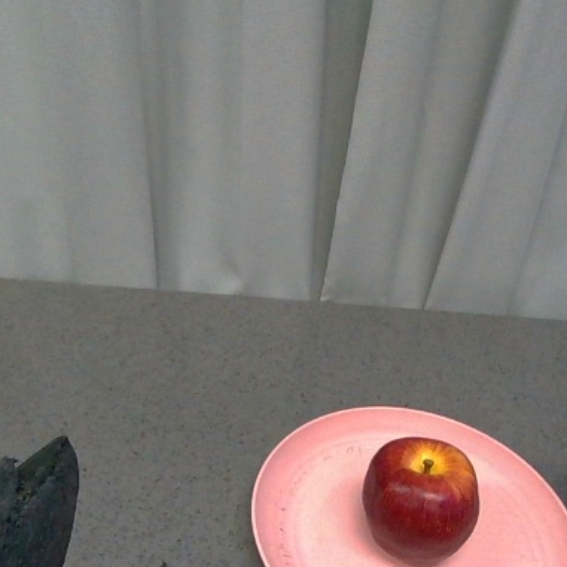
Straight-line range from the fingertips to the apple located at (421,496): 29cm.
